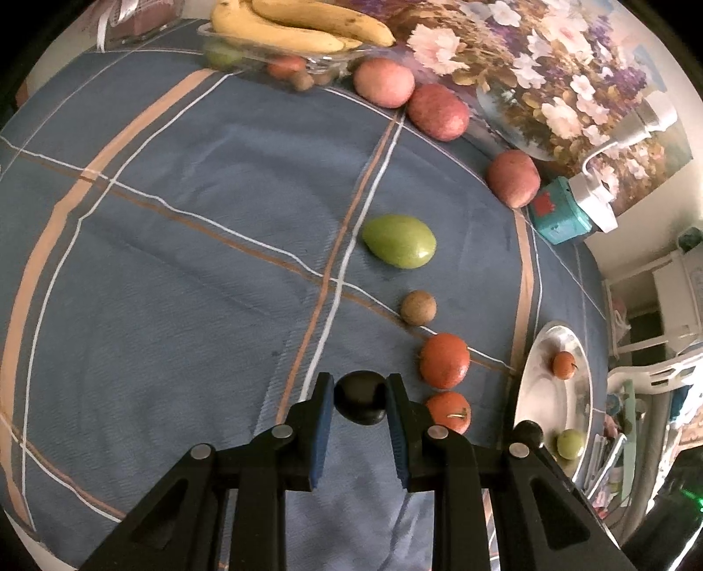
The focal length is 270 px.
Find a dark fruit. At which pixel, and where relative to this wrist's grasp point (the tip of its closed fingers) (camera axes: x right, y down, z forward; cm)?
[360, 401], offset (0.3, 0.6, -1.7)

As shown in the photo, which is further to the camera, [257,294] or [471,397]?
[471,397]

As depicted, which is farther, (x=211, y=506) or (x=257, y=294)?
(x=257, y=294)

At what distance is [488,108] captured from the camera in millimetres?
262

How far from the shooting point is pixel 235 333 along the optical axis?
0.144 meters

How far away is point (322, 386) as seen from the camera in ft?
0.340

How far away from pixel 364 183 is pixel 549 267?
293mm

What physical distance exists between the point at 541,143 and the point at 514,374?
1.101 ft

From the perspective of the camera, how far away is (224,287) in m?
0.147

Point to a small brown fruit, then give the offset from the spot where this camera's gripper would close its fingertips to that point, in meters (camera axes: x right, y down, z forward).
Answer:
(417, 308), offset (0.043, -0.035, 0.050)

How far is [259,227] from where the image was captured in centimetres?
16.4

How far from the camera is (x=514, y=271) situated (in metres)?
0.262

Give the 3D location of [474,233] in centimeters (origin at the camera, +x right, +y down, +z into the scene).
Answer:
(12.1, -7.6, 24.8)

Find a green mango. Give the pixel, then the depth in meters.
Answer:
[400,240], 0.175 meters

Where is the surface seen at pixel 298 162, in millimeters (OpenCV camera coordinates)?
(-45, -115, 187)

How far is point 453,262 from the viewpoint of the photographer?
0.226 meters

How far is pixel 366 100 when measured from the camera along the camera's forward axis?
0.246 m

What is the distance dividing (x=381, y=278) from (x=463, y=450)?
5.58 inches

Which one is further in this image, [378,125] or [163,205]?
[378,125]

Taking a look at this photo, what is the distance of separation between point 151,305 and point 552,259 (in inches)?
18.53
